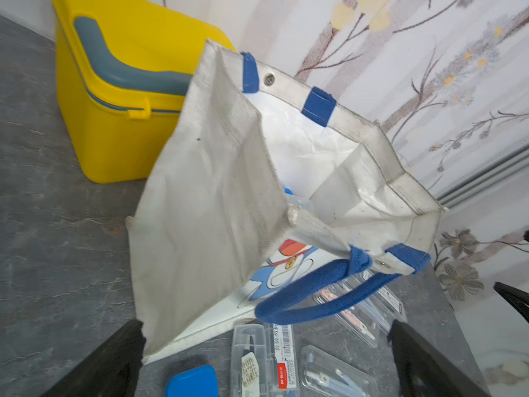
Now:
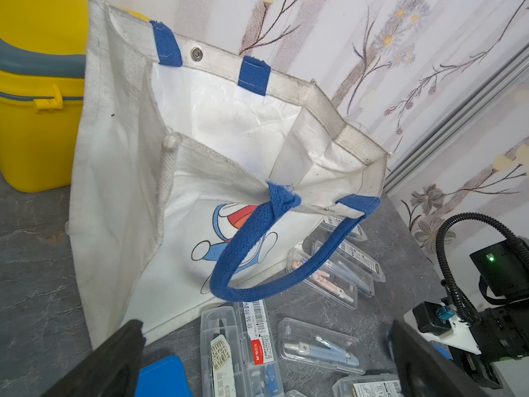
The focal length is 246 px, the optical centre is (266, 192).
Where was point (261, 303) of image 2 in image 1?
[289, 326]
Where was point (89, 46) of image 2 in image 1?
[194, 78]
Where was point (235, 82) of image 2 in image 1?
[299, 110]
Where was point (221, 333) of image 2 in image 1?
[251, 351]
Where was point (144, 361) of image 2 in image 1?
[180, 365]
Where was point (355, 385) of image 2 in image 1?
out of view
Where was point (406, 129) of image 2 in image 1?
[449, 168]
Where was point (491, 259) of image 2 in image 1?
moved
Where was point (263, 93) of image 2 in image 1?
[324, 124]
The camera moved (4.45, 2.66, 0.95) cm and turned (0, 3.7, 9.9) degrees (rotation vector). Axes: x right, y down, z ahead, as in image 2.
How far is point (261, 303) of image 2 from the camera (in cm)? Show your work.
Match in image 1: (289, 326)
Lens distortion: small, but non-square pixels can throw off triangulation
Estimated depth ≈ 32.0 cm
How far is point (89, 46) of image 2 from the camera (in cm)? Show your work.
Match in image 1: (194, 78)
Lens distortion: small, but non-square pixels can throw off triangulation
Estimated depth ≈ 16.7 cm
